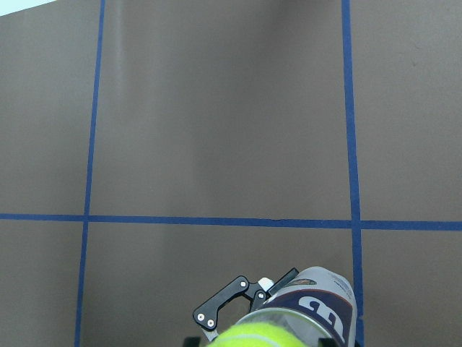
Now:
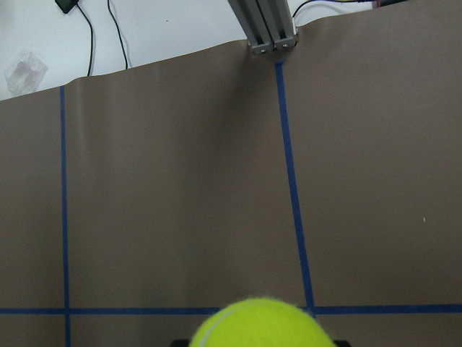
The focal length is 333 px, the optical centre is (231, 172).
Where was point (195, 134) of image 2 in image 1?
[243, 35]
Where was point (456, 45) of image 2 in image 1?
out of view
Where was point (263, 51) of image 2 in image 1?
out of view
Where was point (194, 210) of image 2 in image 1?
[233, 115]
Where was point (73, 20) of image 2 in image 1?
out of view
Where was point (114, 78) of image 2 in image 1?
out of view
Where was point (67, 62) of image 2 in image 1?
out of view
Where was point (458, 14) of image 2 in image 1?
out of view
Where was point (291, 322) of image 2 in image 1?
moved
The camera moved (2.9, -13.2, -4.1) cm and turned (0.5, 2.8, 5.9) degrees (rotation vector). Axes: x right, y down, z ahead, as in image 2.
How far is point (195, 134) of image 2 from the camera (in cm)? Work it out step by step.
In image 1: (243, 35)
Lens distortion: small
Corrected for the turn = (243, 35) rotated by (-0.5, -2.8, -5.9) degrees = (213, 39)
Shift in y = 39 − 134 = -95 px
Pixels from centre = 39 − 172 = -133 px
Depth = (focal length × move down − pixels from centre × move ahead) / shift = (333 × (-13.2) − (-133) × (-4.1)) / (-95) = (-4395.6 − 545.3) / (-95) = -4940.9 / (-95) = 52.0 cm
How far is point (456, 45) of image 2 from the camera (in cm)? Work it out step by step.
In image 1: out of view, so can't triangulate
Depth by eye ≈ 42.2 cm
